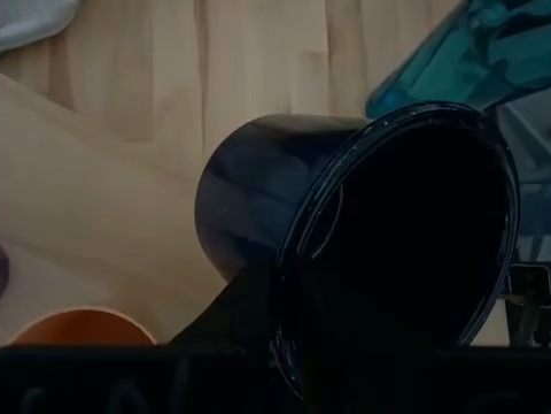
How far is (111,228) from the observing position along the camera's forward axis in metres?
0.28

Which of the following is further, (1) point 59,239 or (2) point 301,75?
(2) point 301,75

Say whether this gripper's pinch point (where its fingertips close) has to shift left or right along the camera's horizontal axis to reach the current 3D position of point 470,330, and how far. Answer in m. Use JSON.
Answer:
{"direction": "right", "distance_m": 0.068}

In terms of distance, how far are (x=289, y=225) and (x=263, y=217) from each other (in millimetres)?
15

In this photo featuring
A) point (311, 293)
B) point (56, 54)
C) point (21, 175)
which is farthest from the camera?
point (56, 54)

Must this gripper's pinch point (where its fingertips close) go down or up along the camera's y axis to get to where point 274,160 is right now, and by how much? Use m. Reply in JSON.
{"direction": "up", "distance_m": 0.035}

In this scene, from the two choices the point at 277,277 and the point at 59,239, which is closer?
the point at 277,277

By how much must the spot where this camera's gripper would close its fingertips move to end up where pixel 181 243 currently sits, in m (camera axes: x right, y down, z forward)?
(-0.079, 0.009, 0.187)

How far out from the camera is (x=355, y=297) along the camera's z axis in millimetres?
78

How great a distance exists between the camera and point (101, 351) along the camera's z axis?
34 mm

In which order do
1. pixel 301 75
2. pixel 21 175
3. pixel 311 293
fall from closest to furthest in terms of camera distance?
pixel 311 293 → pixel 21 175 → pixel 301 75

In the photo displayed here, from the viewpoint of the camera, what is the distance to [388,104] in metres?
0.39

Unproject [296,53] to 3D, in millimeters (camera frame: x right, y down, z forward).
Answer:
(22, -165, 403)

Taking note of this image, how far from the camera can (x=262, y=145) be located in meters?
0.14

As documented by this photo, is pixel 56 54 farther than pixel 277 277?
Yes

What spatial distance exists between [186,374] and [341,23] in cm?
45.8

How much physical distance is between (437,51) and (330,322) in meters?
0.31

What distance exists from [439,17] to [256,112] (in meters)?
0.27

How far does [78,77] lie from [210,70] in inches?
4.92

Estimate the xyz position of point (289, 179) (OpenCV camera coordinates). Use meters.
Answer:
(0.004, -0.008, 0.107)

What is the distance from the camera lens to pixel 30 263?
26.4 cm

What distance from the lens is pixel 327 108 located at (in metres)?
0.41

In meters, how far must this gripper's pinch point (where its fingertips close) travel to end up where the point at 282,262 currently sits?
0.01

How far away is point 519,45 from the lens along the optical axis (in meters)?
0.27

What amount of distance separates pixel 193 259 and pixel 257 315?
0.24m

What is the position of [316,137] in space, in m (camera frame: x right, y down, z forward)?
(0.012, -0.021, 0.115)

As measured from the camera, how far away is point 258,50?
0.39 meters
